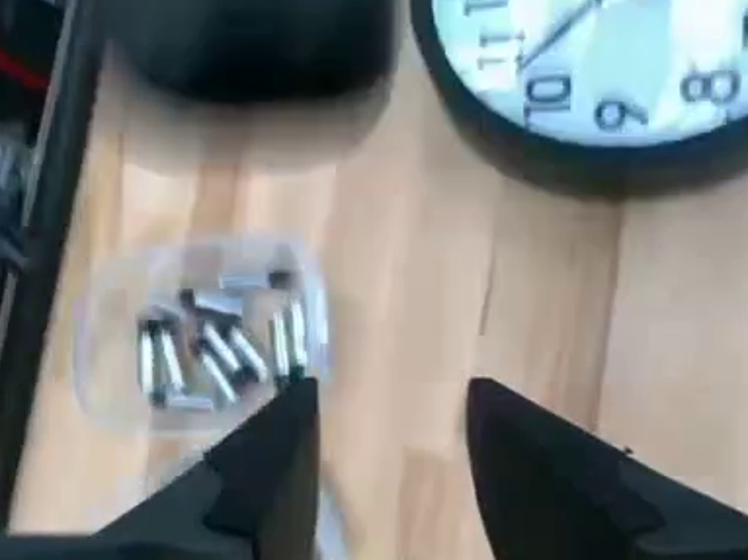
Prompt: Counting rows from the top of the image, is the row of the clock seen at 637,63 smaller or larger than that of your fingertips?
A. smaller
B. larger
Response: A.

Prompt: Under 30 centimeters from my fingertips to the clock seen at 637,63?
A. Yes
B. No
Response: A.

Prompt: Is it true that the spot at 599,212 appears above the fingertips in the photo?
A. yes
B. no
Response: A.

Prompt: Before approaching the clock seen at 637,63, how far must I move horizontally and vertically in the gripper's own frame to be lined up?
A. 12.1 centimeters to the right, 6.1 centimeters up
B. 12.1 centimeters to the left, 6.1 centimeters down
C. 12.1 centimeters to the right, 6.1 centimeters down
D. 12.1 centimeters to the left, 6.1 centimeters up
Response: A.

